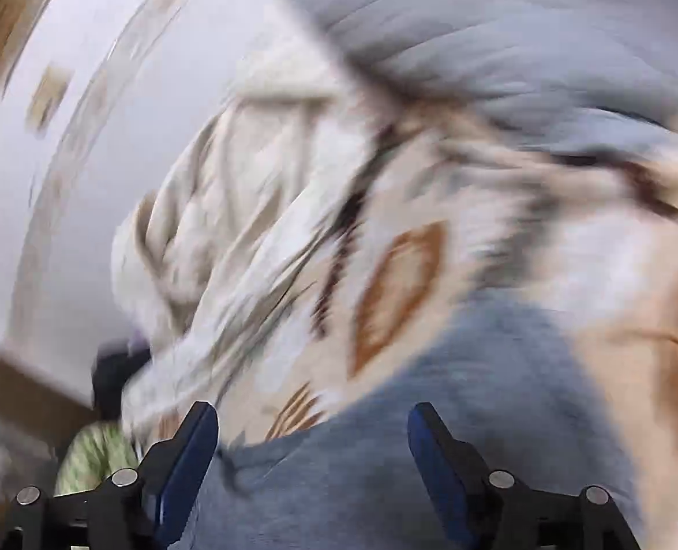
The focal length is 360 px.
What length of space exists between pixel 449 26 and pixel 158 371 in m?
0.702

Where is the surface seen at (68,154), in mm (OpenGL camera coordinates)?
(-703, 351, -707)

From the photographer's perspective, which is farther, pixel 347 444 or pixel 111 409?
pixel 111 409

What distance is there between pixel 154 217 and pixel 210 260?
5.65 inches

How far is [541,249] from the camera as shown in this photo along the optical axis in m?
0.244

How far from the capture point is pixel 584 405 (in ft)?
0.515

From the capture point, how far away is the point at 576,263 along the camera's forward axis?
21.3 cm

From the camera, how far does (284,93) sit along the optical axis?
47.0 centimetres

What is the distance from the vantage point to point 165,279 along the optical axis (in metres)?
0.613

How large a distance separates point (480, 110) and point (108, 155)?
2.822ft

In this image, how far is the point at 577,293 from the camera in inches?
7.90

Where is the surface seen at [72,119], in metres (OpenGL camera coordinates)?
(-0.667, 0.433, -0.661)

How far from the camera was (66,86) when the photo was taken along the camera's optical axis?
0.609 metres

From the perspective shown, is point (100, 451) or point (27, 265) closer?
point (100, 451)

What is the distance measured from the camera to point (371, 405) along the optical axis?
25.5 cm

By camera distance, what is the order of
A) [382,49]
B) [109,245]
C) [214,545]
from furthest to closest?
[109,245] > [382,49] > [214,545]

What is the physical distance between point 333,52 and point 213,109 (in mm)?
416

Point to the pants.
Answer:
(367,507)
